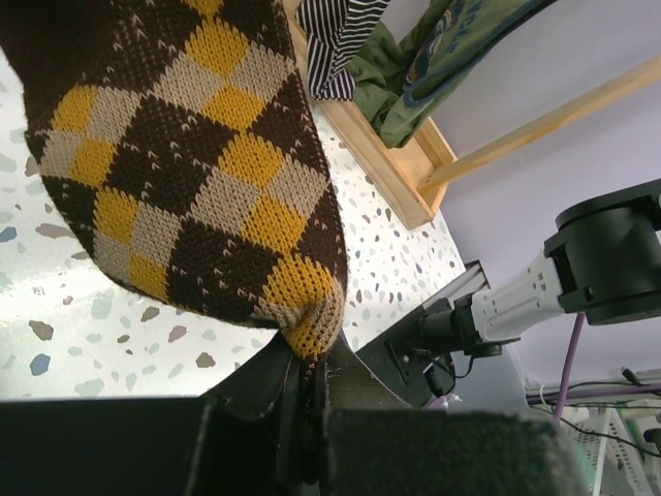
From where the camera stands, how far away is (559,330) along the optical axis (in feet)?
2.615

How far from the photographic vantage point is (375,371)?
89mm

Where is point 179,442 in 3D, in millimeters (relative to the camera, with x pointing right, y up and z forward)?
(-17, -21, 44)

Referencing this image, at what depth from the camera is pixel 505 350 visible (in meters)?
0.832

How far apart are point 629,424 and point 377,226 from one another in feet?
2.080

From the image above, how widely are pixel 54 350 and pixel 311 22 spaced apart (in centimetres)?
52.2

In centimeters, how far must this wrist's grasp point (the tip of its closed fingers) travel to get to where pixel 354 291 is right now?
42.6

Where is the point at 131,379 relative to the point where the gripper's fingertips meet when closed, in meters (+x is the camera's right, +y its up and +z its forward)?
(-0.166, -0.085, 0.191)

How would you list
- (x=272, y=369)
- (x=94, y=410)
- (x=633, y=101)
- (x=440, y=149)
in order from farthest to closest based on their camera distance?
(x=440, y=149) > (x=633, y=101) > (x=272, y=369) > (x=94, y=410)

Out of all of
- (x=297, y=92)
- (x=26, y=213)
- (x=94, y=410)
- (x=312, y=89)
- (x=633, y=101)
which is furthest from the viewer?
(x=633, y=101)

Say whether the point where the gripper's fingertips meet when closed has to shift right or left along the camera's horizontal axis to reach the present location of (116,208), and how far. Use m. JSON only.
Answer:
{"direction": "left", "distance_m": 0.052}

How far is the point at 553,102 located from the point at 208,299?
30.46 inches

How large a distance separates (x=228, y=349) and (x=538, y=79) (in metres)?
0.682

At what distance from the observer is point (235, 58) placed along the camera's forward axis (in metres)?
0.105

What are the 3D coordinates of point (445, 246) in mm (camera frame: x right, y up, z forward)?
(217, 10, 807)

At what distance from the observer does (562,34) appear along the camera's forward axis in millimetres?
663

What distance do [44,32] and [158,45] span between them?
38 millimetres

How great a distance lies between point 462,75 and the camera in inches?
20.91

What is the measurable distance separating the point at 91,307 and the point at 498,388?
0.706m

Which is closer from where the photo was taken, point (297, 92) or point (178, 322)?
point (297, 92)

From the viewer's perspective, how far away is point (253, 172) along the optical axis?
10.7cm

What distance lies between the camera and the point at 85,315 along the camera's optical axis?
33.0 centimetres

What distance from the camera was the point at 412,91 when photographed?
21.30 inches

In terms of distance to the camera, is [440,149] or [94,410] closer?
[94,410]

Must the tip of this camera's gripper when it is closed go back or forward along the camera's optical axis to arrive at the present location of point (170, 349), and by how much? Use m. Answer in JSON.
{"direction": "forward", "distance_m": 0.221}

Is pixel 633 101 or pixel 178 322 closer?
pixel 178 322

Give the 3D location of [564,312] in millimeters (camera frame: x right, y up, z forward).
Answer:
(207, -56, 363)
